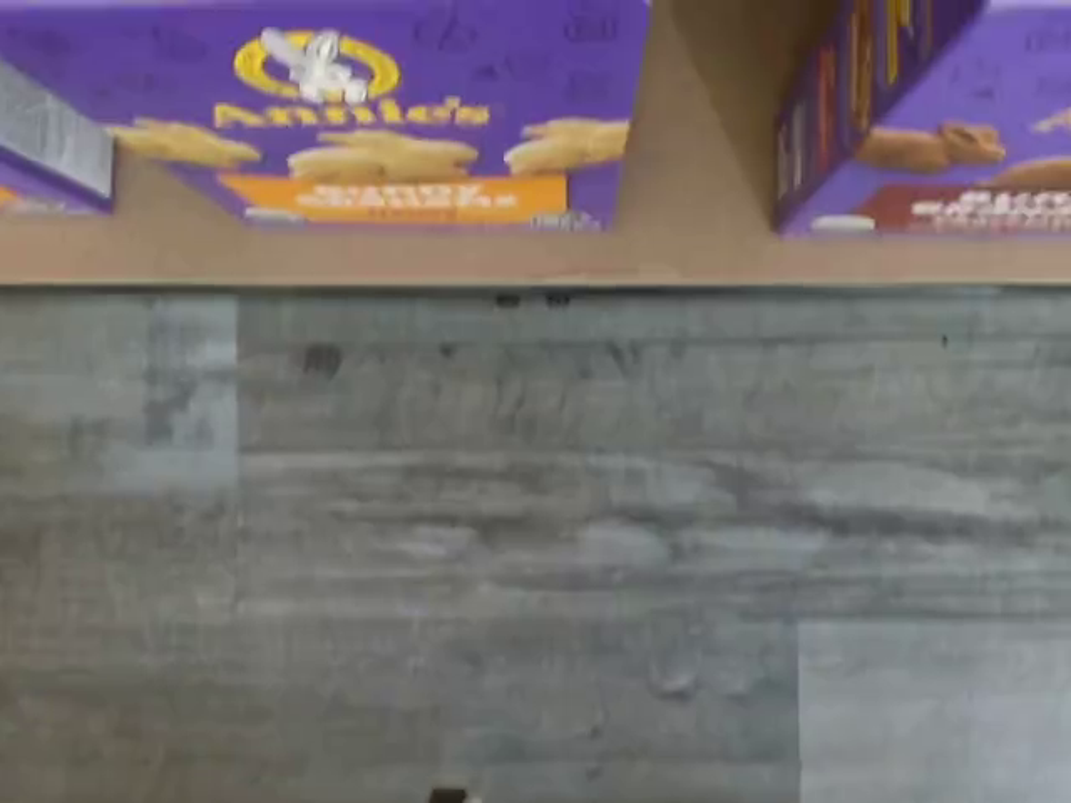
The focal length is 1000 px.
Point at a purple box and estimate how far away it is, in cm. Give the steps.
Pixel: (380, 112)
Endpoints: (86, 114), (631, 114)
Apparent size = 631 - 86 = 545 px
True size: about 13.2 cm
Distance from the camera = focal length * true size / apparent size = 1000 * 13.2 / 545 = 24.2 cm
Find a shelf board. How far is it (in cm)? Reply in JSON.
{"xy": [693, 226], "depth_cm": 38.1}
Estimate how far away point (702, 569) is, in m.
0.446
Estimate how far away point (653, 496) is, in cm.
44.7
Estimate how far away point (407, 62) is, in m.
0.211
